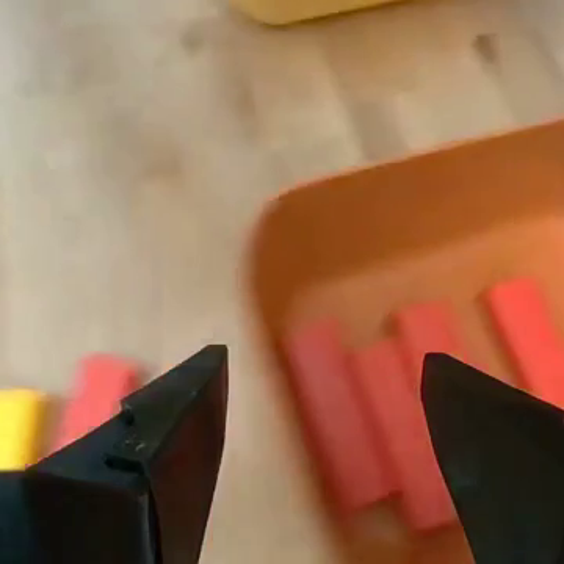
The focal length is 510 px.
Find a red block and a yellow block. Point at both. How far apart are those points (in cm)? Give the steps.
Red block: pixel (336, 417), depth: about 20.5 cm
Yellow block: pixel (0, 439), depth: about 19.4 cm
Gap across the image: about 13.0 cm
Depth gap = 20.5 - 19.4 = 1.1 cm
Distance = sqrt(gap across the image^2 + depth gap^2) = sqrt(13.0^2 + 1.1^2) = 13.0 cm
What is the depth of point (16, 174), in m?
0.25
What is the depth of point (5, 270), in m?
0.23
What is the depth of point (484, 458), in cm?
8.0
